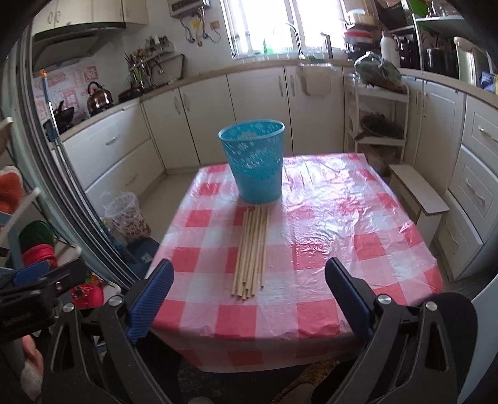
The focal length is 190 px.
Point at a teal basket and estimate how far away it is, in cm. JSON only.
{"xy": [253, 145], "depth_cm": 30.6}
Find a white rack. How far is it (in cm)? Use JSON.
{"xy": [355, 89], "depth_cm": 71.1}
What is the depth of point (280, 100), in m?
1.05
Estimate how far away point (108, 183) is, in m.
0.99
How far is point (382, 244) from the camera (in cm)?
27.3
